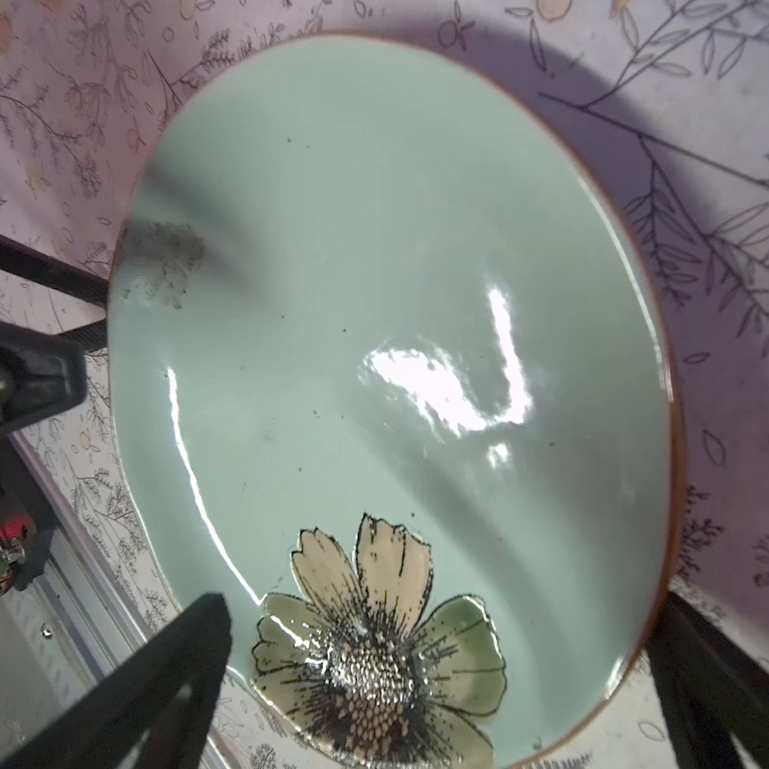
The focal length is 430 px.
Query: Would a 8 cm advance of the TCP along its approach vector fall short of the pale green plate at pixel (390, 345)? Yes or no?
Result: No
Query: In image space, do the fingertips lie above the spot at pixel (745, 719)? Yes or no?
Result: Yes
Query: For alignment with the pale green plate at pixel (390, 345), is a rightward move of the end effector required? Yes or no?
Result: No
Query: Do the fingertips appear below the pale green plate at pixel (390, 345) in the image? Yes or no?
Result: Yes
